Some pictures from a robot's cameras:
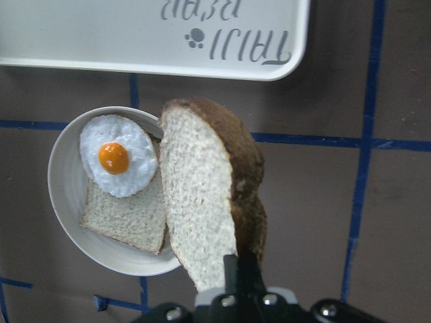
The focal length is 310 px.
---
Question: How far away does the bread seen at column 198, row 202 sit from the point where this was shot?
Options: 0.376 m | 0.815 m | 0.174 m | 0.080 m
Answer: 0.174 m

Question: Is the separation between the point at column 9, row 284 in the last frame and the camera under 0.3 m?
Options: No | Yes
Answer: No

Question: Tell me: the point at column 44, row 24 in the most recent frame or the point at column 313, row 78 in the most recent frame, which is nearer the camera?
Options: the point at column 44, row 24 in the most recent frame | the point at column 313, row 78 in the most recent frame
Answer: the point at column 313, row 78 in the most recent frame

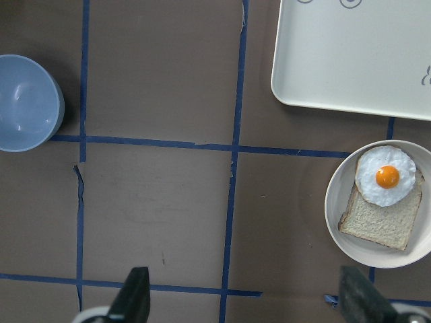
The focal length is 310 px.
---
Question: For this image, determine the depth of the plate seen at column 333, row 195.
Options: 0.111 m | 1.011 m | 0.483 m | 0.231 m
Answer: 0.483 m

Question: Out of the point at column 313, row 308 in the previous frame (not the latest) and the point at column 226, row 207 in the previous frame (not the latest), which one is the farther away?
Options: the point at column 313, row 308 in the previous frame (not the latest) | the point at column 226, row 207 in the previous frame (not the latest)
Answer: the point at column 226, row 207 in the previous frame (not the latest)

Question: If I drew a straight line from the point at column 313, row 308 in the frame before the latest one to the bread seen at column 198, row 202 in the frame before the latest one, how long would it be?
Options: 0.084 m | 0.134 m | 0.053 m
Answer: 0.084 m

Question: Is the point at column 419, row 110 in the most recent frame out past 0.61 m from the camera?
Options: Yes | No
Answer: No

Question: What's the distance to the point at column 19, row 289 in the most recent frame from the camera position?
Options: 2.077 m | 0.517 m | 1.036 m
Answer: 0.517 m

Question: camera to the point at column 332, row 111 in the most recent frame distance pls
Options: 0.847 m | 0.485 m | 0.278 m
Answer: 0.485 m

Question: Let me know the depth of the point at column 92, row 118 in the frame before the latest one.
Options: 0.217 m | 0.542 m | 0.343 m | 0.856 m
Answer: 0.343 m

